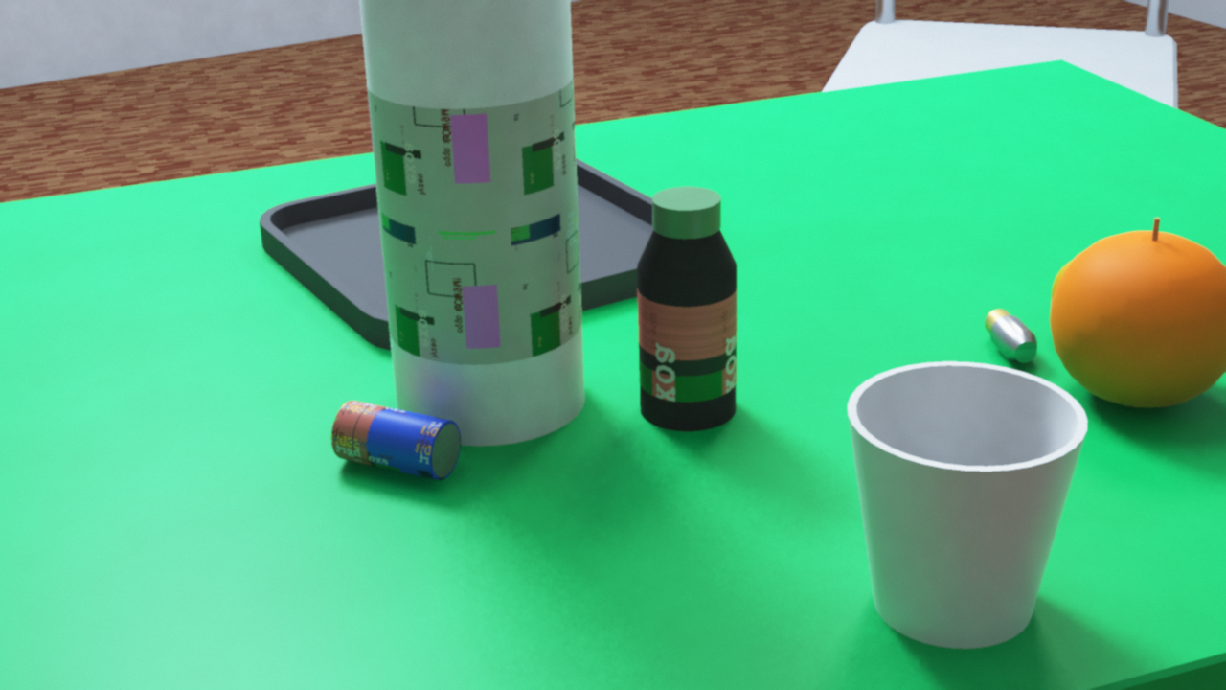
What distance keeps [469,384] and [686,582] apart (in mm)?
147

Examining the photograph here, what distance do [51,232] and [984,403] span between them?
2.001 feet

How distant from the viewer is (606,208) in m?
0.998

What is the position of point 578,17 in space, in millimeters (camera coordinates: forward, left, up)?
(4381, 90, 861)

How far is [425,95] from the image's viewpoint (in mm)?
673

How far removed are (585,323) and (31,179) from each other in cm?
273.0

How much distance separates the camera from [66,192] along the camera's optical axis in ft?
10.632

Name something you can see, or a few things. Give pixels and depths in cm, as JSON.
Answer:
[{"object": "battery", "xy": [396, 440], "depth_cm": 70.4}, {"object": "plug", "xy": [1011, 336], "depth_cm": 79.3}]

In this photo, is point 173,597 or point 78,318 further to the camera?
point 78,318

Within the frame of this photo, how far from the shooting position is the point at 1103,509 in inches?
26.65

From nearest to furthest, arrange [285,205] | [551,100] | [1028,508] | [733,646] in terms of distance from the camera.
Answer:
[1028,508] → [733,646] → [551,100] → [285,205]

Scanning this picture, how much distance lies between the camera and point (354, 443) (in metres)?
0.712

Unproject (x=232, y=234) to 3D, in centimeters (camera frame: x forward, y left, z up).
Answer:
(98.4, 22.5, 6.5)

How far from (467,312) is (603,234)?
0.260m

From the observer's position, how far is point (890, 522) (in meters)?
0.578

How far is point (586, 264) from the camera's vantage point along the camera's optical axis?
3.018 feet

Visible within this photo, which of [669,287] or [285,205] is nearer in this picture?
[669,287]

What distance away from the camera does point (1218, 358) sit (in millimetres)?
721
